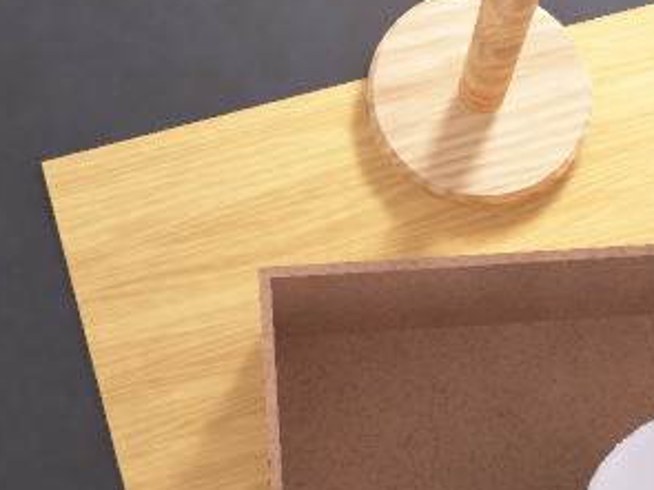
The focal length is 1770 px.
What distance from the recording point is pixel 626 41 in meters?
0.90

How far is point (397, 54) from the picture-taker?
88.2cm

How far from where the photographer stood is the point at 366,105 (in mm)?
884

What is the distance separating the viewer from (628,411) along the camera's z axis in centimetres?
84.8

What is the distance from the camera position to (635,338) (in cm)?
85.8

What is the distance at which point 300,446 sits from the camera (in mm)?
840

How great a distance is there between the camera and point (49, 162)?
2.878ft
